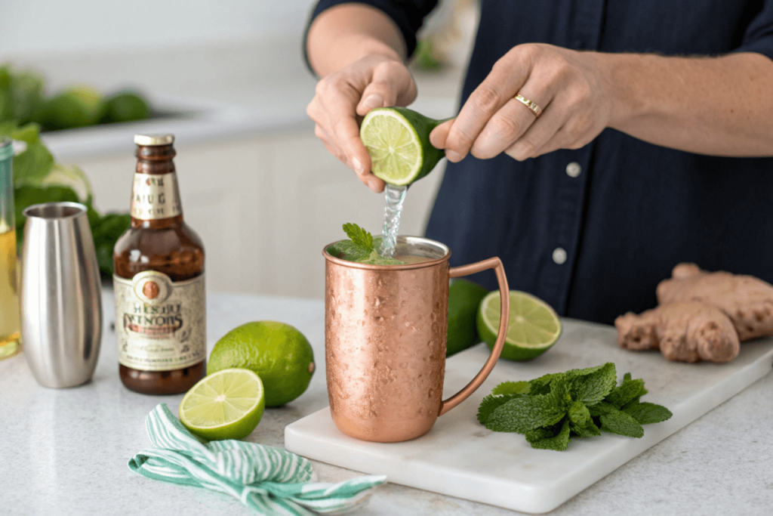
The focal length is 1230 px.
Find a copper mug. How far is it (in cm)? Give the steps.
Location: (395, 341)
Opposite edges: (368, 440), (421, 239)
Span in the image = √((421 − 368)² + (440 − 239)²) = 208 px
Actual span ≈ 13.5 cm
Distance from the camera = focal length × actual span ÷ span in the image = 1230 × 13.5 ÷ 208 = 79.8 cm
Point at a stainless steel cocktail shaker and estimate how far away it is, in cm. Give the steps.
Location: (60, 294)
Opposite edges: (56, 202), (64, 385)
Span in the image = √((64 − 56)² + (385 − 202)²) = 183 px
Actual span ≈ 13.4 cm
Distance from the camera = focal length × actual span ÷ span in the image = 1230 × 13.4 ÷ 183 = 90.1 cm
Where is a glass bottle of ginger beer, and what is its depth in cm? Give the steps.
Location: (159, 281)
Opposite edges: (155, 134), (164, 392)
Span in the image = √((164 − 155)² + (392 − 134)²) = 258 px
Actual span ≈ 18.4 cm
Distance from the camera = focal length × actual span ÷ span in the image = 1230 × 18.4 ÷ 258 = 87.7 cm
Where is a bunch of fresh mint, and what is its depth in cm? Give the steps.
Location: (571, 407)
Opposite edges: (478, 412), (665, 407)
Span in the image = √((665 − 478)² + (412 − 407)²) = 187 px
Actual span ≈ 12.4 cm
Distance from the camera = focal length × actual span ÷ span in the image = 1230 × 12.4 ÷ 187 = 81.6 cm
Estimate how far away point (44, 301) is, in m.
0.896
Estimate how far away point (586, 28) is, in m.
1.176
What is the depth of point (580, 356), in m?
0.977
